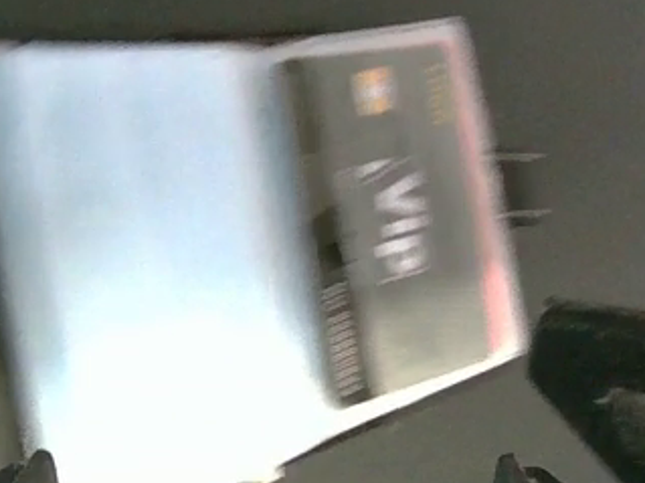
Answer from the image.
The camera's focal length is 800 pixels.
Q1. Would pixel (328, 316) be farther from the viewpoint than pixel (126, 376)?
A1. yes

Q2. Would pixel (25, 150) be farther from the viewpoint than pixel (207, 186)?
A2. no

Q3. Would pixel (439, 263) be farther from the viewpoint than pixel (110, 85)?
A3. yes

